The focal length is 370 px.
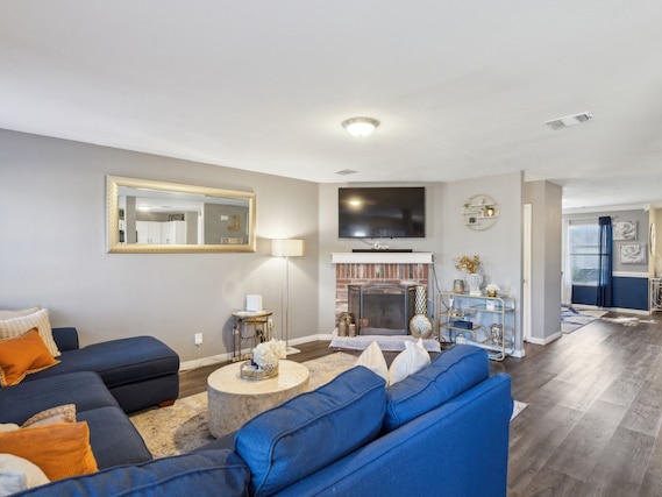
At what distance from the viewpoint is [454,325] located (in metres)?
5.01

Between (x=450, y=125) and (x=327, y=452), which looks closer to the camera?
(x=327, y=452)

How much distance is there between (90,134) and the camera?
3.28 meters

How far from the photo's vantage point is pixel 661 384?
3.68 m

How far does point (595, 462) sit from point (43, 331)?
13.2 feet

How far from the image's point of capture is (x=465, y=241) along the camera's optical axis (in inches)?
204

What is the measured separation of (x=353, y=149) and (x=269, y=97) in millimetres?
1412

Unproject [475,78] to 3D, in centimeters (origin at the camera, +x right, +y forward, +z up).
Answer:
(86, 219, 101)

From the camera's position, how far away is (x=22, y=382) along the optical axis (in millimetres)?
2442

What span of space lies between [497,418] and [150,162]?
387cm

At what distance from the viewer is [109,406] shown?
6.78ft

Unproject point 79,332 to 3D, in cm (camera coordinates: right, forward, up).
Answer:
(-237, 350, -79)

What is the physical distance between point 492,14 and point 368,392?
1.66m

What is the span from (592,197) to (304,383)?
264 inches

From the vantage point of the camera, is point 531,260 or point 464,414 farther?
point 531,260

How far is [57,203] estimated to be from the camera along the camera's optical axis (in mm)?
3390

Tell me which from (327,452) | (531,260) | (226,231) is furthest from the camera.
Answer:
(531,260)

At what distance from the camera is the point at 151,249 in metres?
3.91

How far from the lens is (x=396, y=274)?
211 inches

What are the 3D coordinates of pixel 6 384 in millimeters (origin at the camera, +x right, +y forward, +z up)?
(-2107, 2408, -884)

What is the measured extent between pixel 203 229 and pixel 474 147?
3.07m

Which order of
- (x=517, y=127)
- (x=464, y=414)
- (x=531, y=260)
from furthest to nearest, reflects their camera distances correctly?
1. (x=531, y=260)
2. (x=517, y=127)
3. (x=464, y=414)

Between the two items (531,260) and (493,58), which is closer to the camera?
(493,58)
